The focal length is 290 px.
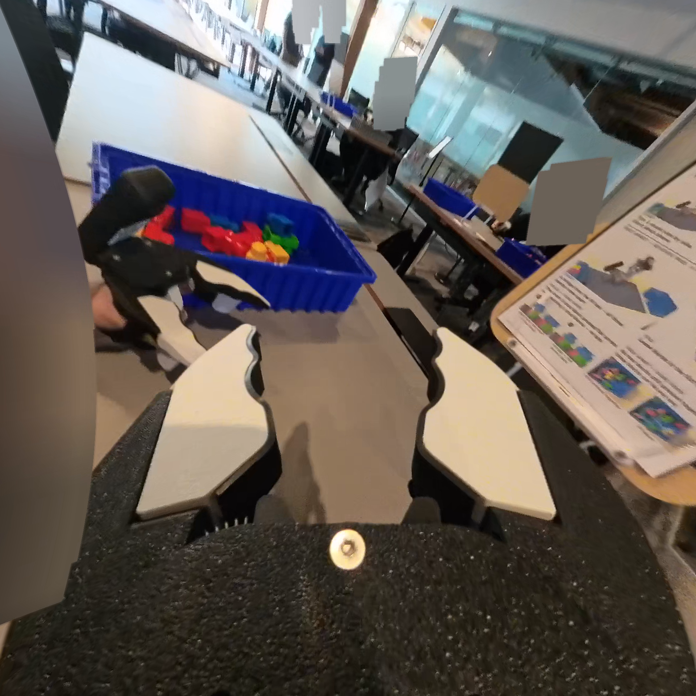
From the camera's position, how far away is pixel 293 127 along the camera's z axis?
14.800 ft

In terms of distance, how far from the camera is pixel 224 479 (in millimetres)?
63

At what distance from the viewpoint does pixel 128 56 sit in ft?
3.78

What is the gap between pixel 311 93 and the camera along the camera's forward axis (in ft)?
11.03

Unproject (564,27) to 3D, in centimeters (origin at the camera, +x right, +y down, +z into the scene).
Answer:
(238.9, -354.3, 322.7)

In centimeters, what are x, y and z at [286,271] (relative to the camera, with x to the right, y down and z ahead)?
(-9.4, -11.8, 44.9)

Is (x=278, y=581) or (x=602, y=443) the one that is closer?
(x=278, y=581)

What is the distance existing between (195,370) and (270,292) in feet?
1.34

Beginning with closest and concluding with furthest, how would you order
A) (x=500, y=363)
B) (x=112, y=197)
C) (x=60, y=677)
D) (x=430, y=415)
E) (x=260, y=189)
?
(x=60, y=677), (x=430, y=415), (x=112, y=197), (x=260, y=189), (x=500, y=363)

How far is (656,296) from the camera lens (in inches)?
15.00

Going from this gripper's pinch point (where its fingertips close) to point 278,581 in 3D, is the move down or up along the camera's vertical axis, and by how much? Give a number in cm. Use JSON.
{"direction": "down", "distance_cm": 4.6}

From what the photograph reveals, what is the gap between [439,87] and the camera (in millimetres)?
4615

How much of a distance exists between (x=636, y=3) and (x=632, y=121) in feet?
3.35

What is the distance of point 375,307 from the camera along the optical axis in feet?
2.27

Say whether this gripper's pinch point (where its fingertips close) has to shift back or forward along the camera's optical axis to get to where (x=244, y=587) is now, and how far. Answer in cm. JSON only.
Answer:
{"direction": "back", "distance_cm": 9.9}

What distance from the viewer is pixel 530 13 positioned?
348.5cm

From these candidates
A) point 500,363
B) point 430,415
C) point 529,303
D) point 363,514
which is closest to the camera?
point 430,415

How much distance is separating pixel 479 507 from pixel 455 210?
2.44m

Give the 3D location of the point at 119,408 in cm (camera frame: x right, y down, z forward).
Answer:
(-24.0, 6.4, 30.6)

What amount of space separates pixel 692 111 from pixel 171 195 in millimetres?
4310

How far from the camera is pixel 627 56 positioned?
2.87 m

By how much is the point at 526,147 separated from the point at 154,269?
211.0cm

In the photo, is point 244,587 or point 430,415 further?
point 430,415

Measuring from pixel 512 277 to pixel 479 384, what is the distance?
182.6cm

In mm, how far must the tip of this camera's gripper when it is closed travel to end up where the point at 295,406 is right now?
286

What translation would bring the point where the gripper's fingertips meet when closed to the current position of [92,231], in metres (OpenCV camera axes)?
(-0.224, -0.092, 0.114)
